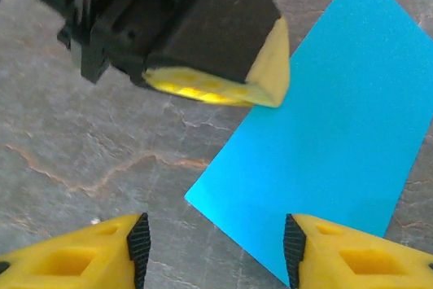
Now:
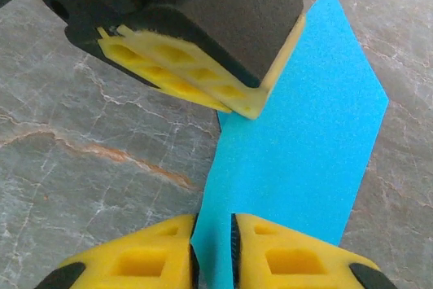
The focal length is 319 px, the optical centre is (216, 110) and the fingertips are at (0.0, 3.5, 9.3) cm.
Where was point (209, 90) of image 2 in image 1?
[227, 93]
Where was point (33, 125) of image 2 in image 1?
[142, 152]
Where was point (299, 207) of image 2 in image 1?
[345, 187]
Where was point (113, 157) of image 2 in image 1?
[195, 165]
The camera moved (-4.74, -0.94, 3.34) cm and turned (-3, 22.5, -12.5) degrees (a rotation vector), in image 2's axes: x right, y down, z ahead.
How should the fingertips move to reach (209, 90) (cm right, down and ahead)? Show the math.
Match in image 1: (227, 93)
Lens distortion: small
Without the rotation = (227, 93) rotated by (3, -22.5, 12.5) degrees = (103, 63)
Parallax in x = 103 - 209 = -106 px
Pixels from centre = 103 - 216 = -113 px
Depth = (focal length * move right - pixels from centre * move ahead) / parallax = (319 * (-4.74) - (-113) * 3.34) / (-106) = (-1512.06 - (-377.42)) / (-106) = -1134.64 / (-106) = 10.7 cm
Right of the camera = (x - centre x) * depth / focal length = (209 - 216) * 10.7 / 319 = -0.2 cm
Down from the camera = (y - centre y) * depth / focal length = (90 - 110) * 10.7 / 319 = -0.7 cm
Offset = (right, down, depth) - fingertips = (-0.2, -0.7, 10.7) - (0.0, 3.5, 9.3) = (-0.2, -4.2, 1.4) cm
Between the fingers? no
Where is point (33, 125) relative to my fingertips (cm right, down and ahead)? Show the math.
Match in image 1: (142, 152)
Lens distortion: small
Without the rotation = (142, 152) rotated by (3, -22.5, 12.5) degrees = (-18, 106)
Parallax in x = -18 - 33 = -51 px
Pixels from centre = -18 - 216 = -234 px
Depth = (focal length * move right - pixels from centre * move ahead) / parallax = (319 * (-4.74) - (-234) * 3.34) / (-51) = (-1512.06 - (-781.56)) / (-51) = -730.5 / (-51) = 14.3 cm
Right of the camera = (x - centre x) * depth / focal length = (33 - 216) * 14.3 / 319 = -8.2 cm
Down from the camera = (y - centre y) * depth / focal length = (125 - 110) * 14.3 / 319 = 0.7 cm
Offset = (right, down, depth) - fingertips = (-8.2, 0.7, 14.3) - (0.0, 3.5, 9.3) = (-8.2, -2.8, 5.0) cm
Between the fingers? no
